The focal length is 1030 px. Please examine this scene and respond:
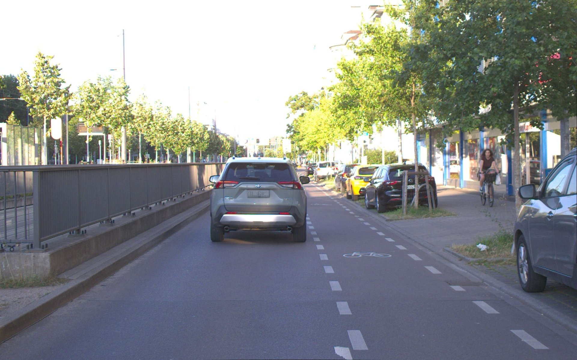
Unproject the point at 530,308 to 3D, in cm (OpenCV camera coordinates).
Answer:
(266, 143, 1122)

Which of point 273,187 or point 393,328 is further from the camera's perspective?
point 273,187

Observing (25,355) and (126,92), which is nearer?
(25,355)

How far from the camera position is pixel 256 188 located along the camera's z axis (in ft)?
61.5

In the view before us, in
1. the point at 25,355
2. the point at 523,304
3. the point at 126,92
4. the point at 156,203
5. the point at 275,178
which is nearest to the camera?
the point at 25,355

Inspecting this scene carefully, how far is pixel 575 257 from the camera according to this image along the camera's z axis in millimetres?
9999

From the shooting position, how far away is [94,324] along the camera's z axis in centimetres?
1008

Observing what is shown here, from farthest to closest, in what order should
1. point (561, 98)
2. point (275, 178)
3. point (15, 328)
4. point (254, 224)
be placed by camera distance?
point (275, 178) → point (254, 224) → point (561, 98) → point (15, 328)

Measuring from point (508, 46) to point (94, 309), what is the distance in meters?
7.80

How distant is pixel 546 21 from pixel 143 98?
191ft

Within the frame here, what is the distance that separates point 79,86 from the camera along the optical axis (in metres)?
43.1

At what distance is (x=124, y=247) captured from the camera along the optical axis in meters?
16.8

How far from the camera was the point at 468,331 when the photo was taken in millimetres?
9607

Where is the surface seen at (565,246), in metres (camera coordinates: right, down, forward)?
(2.81, 0.70, 10.36)

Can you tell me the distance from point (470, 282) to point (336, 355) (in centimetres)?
563

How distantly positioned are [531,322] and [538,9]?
21.3ft

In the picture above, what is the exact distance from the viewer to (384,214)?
103 feet

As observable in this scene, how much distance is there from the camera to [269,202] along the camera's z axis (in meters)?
18.7

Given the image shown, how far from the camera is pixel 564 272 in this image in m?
10.5

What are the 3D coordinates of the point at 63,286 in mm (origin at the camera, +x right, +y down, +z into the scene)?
(-2616, 1282, 12056)

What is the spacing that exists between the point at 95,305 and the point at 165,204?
497 inches

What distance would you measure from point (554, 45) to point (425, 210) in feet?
45.3

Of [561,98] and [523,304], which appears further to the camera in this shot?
[561,98]
